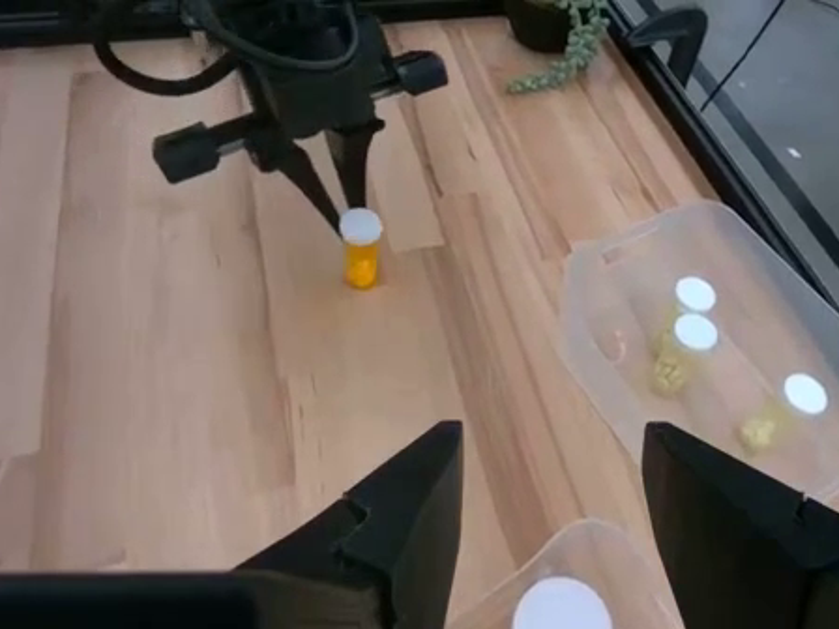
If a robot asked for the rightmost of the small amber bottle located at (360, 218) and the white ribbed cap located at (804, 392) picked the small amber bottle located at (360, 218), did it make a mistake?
Yes.
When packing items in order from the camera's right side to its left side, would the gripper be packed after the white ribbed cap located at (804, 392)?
Yes.
